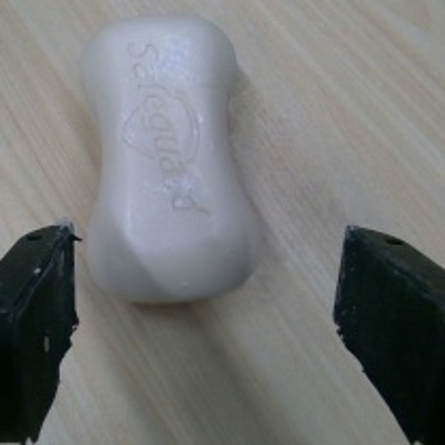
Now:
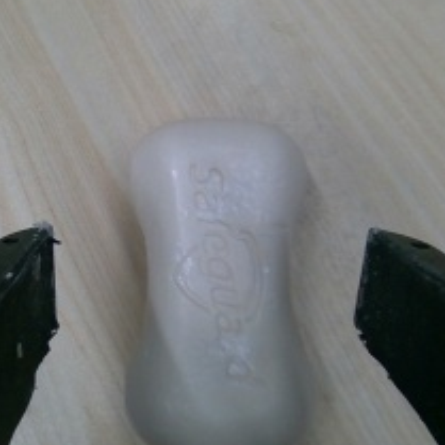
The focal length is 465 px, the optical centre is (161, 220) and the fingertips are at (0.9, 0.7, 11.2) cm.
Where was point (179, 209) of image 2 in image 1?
[121, 79]
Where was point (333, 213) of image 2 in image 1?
[267, 103]
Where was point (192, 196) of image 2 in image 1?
[132, 68]
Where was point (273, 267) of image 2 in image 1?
[207, 118]
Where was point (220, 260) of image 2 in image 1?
[160, 116]
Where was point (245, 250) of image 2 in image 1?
[182, 106]
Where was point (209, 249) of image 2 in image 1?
[149, 108]
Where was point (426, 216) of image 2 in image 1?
[350, 98]
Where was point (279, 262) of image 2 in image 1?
[213, 115]
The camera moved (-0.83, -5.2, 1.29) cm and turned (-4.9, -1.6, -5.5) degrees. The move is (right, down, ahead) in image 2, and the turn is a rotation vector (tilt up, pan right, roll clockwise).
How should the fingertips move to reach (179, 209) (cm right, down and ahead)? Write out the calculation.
Same point in image 1: (121, 79)
Lens distortion: small
With the camera's turn undone = (121, 79) rotated by (4.9, 1.6, 5.5) degrees = (149, 32)
Shift in y = 32 - 209 = -177 px
Pixels from centre = 32 - 220 = -188 px
Depth = (focal length * move down - pixels from centre * move ahead) / shift = (465 * (-5.2) - (-188) * 1.29) / (-177) = (-2418 - (-242.52)) / (-177) = -2175.48 / (-177) = 12.3 cm
Right of the camera = (x - centre x) * depth / focal length = (179 - 161) * 12.3 / 465 = 0.5 cm
Down from the camera = (y - centre y) * depth / focal length = (209 - 220) * 12.3 / 465 = -0.3 cm
Offset = (right, down, depth) - fingertips = (0.5, -0.3, 12.3) - (0.9, 0.7, 11.2) = (-0.4, -1.0, 1.1) cm
If I closed now, would that point be between the fingertips? maybe
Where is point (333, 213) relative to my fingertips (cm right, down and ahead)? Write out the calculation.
Same point in image 1: (267, 103)
Lens distortion: small
With the camera's turn undone = (267, 103) rotated by (4.9, 1.6, 5.5) degrees = (297, 71)
Shift in y = 71 - 213 = -142 px
Pixels from centre = 71 - 220 = -149 px
Depth = (focal length * move down - pixels from centre * move ahead) / shift = (465 * (-5.2) - (-149) * 1.29) / (-142) = (-2418 - (-192.21)) / (-142) = -2225.79 / (-142) = 15.7 cm
Right of the camera = (x - centre x) * depth / focal length = (333 - 161) * 15.7 / 465 = 5.8 cm
Down from the camera = (y - centre y) * depth / focal length = (213 - 220) * 15.7 / 465 = -0.2 cm
Offset = (right, down, depth) - fingertips = (5.8, -0.2, 15.7) - (0.9, 0.7, 11.2) = (4.9, -0.9, 4.5) cm
If I closed now, would that point be between the fingertips? no
